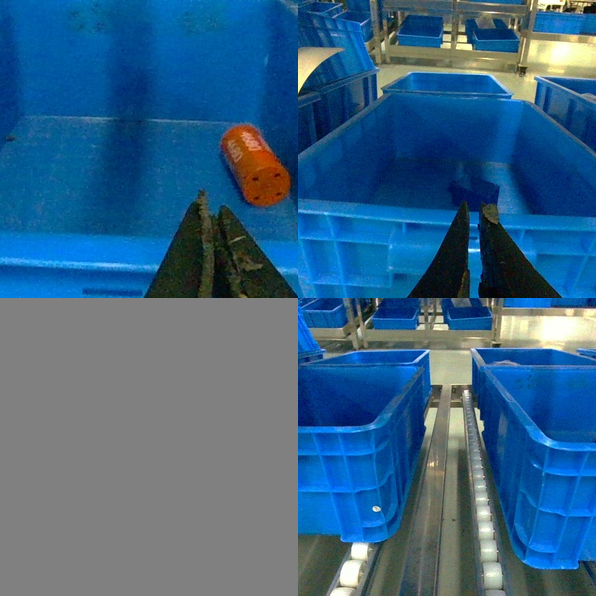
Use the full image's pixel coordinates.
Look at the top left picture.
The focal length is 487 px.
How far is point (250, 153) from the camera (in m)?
0.447
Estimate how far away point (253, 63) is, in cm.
55.7
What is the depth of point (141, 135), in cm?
56.3
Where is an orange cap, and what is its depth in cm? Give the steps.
Location: (253, 164)
Edges: (236, 126), (275, 204)
Apparent span = √((275 − 236)² + (204 − 126)²) = 87 px
Actual span ≈ 8.4 cm
Depth = focal length × actual span ÷ apparent span = 487 × 8.4 ÷ 87 = 47.0 cm
